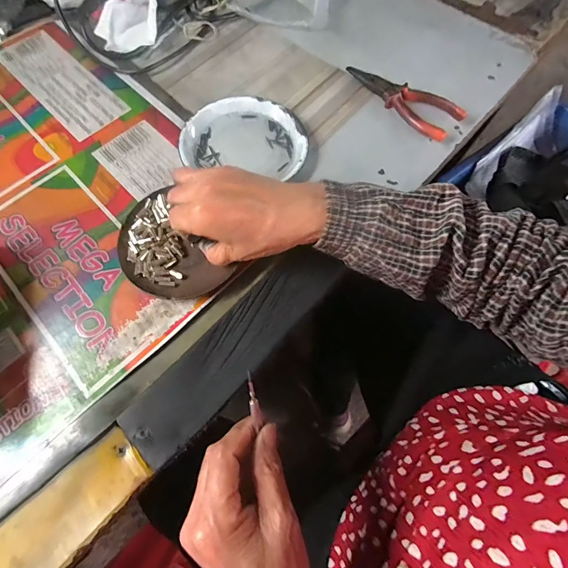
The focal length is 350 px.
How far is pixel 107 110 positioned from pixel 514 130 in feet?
1.788

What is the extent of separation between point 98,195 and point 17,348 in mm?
158

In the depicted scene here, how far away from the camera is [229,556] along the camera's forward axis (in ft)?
0.705

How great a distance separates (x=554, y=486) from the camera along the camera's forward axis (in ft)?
0.754

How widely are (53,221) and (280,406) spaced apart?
2.405ft

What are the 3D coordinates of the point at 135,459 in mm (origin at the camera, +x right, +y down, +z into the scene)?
(-109, 125, 267)

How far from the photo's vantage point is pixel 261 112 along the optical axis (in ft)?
1.274

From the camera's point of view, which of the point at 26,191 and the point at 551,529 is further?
the point at 26,191

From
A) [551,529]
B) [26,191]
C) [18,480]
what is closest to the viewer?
[551,529]

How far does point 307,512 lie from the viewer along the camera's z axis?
85.4 centimetres

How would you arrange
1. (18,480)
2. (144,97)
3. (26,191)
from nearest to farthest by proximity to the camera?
(18,480)
(26,191)
(144,97)

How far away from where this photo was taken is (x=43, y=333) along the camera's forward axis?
295 mm

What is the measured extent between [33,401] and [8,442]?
0.095 feet

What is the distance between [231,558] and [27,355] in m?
0.220

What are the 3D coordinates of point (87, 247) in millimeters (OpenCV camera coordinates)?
(-189, -37, 324)

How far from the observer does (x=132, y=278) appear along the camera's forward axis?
0.298 meters

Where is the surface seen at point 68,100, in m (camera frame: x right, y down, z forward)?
(-0.260, -0.222, 0.385)

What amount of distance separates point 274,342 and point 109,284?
15.8 centimetres

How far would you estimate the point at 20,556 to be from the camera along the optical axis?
243 millimetres

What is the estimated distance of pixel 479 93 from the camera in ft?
1.428

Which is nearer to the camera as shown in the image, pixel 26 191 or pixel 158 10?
pixel 26 191

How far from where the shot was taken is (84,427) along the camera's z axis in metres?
0.269

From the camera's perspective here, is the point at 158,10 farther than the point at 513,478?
Yes
